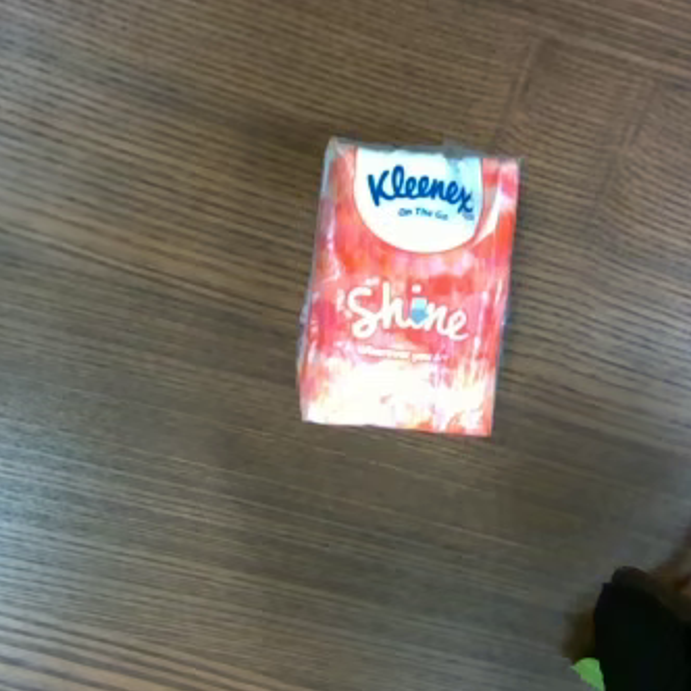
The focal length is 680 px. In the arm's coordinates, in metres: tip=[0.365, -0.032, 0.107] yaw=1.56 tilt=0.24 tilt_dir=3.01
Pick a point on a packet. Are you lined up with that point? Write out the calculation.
Packet: at (417, 211)
Going straight down, the gripper lands at: (249, 392)
Offset right in the image: about 0.041 m
Offset up in the image: about 0.055 m
Image right, in the arm's axes = (cos(yaw), sin(yaw)) = (cos(1.56), sin(1.56)) = (0.011, 1.000)
Image up, in the arm's axes = (-sin(yaw), cos(yaw)) = (-1.000, 0.011)
Move = offset right * image right + offset up * image up = 0.041 * (0.011, 1.000) + 0.055 * (-1.000, 0.011) = (-0.055, 0.042) m
Goal = tip + move = (0.365, -0.032) + (-0.055, 0.042) = (0.310, 0.010) m
Length of the move = sqrt((-0.055)^2 + 0.042^2) = 0.069 m
Lined up (within 0.02 m)? 0.069 >= 0.02, so no
